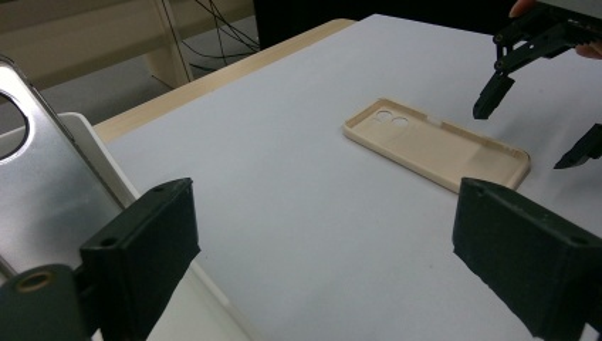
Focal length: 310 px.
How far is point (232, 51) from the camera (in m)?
2.127
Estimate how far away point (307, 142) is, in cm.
33.6
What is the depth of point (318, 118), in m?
0.368
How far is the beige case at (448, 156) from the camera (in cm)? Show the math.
Actual span ≈ 17.3 cm
Opposite edges: (351, 119), (519, 183)
Span in the image = sqrt((519 - 351)^2 + (183 - 119)^2) = 180 px
Depth = focal length * actual span / span in the image = 310 * 17.3 / 180 = 29.8 cm
